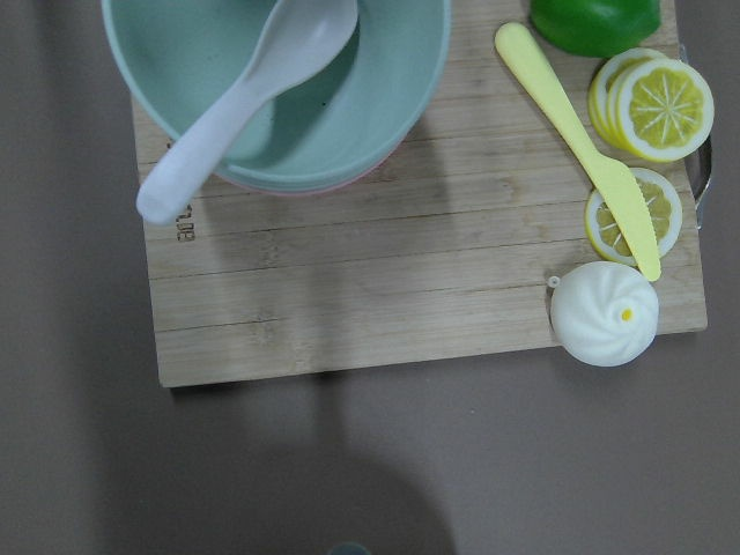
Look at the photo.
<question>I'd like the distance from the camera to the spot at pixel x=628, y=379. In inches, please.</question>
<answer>Somewhere near 13.0 inches.</answer>
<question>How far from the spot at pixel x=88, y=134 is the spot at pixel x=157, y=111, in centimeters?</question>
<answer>I'd say 14.3 centimeters.</answer>
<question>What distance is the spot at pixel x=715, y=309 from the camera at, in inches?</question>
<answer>About 13.1 inches.</answer>
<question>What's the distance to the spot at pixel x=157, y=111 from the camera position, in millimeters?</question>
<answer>About 210 millimeters.</answer>
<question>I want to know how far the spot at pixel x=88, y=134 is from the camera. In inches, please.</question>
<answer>Roughly 12.7 inches from the viewpoint.</answer>
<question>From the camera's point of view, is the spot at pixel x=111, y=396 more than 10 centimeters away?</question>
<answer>Yep.</answer>
